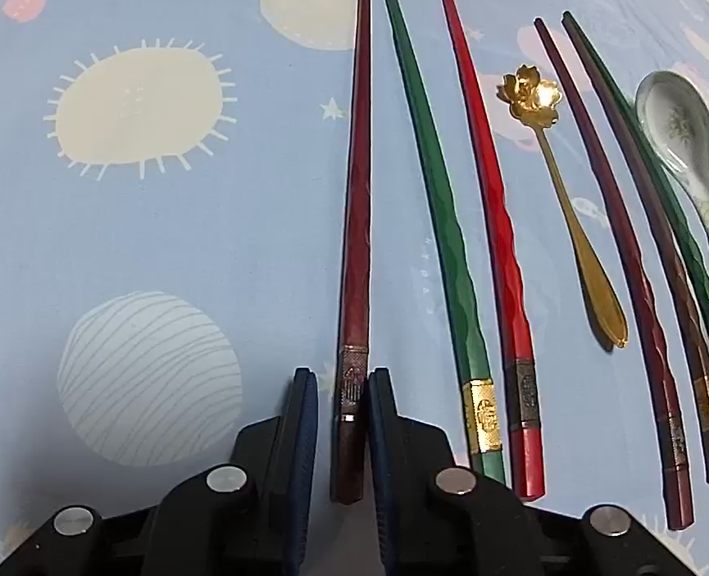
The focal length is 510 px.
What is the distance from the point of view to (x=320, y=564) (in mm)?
108

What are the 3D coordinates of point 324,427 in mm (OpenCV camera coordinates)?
(-7, 35, 123)

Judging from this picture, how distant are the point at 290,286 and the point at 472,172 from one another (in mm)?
77

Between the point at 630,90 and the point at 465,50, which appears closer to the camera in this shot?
the point at 465,50

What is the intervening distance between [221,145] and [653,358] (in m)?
0.160

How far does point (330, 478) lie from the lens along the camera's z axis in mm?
118

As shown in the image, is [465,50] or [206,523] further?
[465,50]

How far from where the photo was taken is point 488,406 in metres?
0.130

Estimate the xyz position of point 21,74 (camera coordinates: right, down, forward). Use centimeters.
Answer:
(-12.6, -7.9, 14.8)

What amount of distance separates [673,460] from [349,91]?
0.171 meters

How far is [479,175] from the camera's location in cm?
16.7

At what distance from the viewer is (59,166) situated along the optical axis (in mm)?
137

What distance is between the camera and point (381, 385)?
0.114 m

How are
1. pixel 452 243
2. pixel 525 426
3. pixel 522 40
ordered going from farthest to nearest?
pixel 522 40 → pixel 452 243 → pixel 525 426

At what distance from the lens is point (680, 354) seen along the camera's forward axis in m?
0.154

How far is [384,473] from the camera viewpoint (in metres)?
0.086

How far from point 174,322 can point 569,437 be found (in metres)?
0.115
